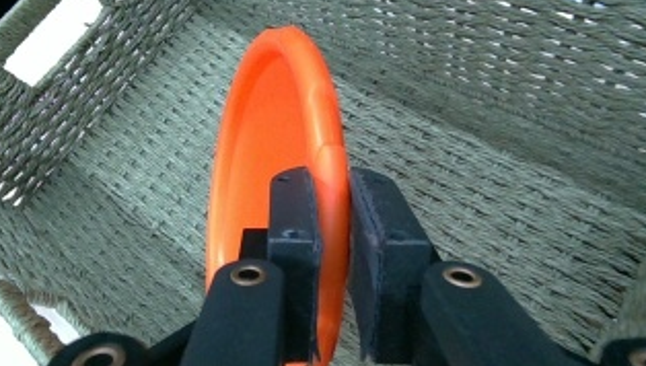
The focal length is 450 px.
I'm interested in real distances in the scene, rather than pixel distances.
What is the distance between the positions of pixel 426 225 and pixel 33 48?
42.6 cm

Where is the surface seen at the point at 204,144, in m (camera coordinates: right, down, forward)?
(-0.091, -0.029, 0.336)

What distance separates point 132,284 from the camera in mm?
303

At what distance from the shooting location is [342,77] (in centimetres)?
33.3

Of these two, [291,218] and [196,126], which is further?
[196,126]

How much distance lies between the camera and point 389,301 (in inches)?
3.00

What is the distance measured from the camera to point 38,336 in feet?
0.58

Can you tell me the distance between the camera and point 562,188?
0.27 meters

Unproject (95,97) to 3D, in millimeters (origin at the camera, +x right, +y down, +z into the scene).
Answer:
(-186, -70, 348)

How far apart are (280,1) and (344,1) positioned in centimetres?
6.9

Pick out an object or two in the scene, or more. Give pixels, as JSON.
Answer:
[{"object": "orange plate", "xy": [270, 130]}]

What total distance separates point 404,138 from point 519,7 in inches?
4.15

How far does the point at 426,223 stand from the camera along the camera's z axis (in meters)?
0.28

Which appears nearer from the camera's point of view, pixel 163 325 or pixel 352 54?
pixel 163 325

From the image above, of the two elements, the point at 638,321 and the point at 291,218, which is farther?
the point at 638,321

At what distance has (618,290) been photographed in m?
0.25

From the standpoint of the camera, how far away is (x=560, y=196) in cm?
26.9

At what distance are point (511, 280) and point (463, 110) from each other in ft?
0.37
